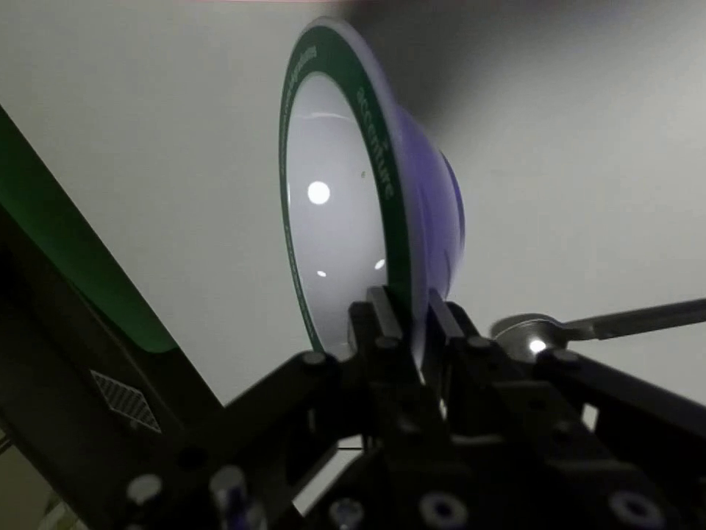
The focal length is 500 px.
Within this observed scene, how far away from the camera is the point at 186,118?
46.7 cm

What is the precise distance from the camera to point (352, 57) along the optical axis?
15.4 centimetres

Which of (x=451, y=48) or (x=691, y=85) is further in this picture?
(x=451, y=48)

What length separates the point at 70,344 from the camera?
1870 mm

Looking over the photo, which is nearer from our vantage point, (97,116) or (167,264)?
(97,116)

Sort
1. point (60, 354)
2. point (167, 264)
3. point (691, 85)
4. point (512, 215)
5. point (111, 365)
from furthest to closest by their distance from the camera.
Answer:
point (60, 354), point (111, 365), point (167, 264), point (512, 215), point (691, 85)

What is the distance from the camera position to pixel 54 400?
6.633 ft

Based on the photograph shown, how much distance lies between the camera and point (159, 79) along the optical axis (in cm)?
45.7

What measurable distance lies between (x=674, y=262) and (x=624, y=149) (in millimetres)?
81

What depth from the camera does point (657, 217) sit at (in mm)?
330

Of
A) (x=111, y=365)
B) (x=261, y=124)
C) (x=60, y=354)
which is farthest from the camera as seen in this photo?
(x=60, y=354)

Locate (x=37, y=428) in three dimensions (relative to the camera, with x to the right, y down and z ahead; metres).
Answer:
(-1.314, 0.684, 1.989)

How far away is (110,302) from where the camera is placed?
0.709 m

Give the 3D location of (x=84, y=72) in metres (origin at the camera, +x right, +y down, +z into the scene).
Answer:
(-0.278, -0.200, 0.499)

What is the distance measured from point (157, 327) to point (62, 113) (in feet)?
1.027

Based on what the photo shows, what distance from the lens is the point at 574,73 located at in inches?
12.12

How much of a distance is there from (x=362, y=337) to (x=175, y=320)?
59.3 centimetres

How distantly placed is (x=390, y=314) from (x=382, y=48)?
259mm

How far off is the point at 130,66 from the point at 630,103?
41.6cm

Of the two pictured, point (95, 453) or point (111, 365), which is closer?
point (111, 365)

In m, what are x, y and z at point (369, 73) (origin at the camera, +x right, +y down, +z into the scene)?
(0.005, -0.055, 0.146)

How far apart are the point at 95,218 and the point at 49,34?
0.226m

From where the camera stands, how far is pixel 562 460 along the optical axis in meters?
0.083
